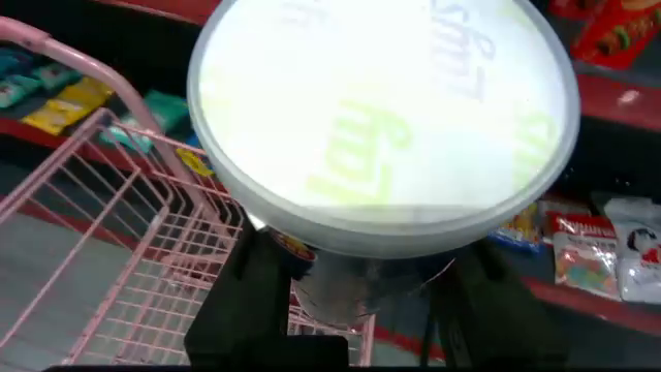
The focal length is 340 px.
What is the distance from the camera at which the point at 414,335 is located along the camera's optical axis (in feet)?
3.215

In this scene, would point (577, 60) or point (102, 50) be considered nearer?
point (577, 60)

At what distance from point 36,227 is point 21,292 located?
0.226 meters

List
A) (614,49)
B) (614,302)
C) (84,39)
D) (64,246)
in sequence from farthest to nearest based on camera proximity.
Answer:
(64,246)
(84,39)
(614,302)
(614,49)

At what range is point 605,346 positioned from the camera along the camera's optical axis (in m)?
1.008

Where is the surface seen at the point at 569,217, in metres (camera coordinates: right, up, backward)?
(0.512, -0.048, -0.719)

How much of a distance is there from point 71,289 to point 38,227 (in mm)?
296

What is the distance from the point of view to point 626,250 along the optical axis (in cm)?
69.2

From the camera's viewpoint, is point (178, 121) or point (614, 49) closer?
point (614, 49)

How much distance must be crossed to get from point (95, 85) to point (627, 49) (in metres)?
1.069

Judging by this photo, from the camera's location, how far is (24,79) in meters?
0.867

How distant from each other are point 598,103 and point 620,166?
1.824 ft

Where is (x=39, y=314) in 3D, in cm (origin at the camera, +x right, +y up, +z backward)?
(-84.8, -34.7, -97.6)

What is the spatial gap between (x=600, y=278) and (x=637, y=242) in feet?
0.406

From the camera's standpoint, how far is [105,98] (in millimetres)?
850

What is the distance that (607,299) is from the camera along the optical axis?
2.203ft

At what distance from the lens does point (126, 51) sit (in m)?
0.867

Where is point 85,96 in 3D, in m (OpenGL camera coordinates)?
(-0.623, 0.250, -0.844)

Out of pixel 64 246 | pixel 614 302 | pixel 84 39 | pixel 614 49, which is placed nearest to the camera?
pixel 614 49

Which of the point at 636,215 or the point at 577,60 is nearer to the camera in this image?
the point at 577,60

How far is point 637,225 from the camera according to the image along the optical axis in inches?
28.08

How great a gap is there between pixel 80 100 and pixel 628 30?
1.063 meters

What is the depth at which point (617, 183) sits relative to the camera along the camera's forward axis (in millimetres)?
819
